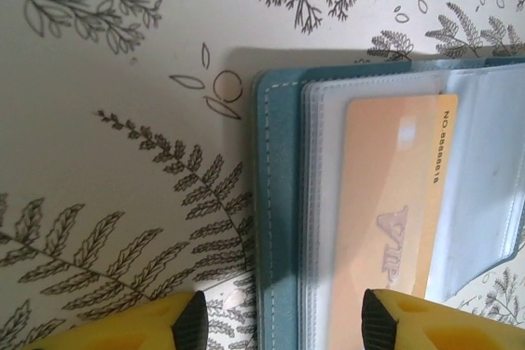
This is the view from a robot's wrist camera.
To align with the gripper, the yellow-tan card @ (387, 229) must be shifted in the image frame to the left.
Carrying the yellow-tan card @ (387, 229) to the card holder @ (277, 229) means a horizontal move to the left in the frame.
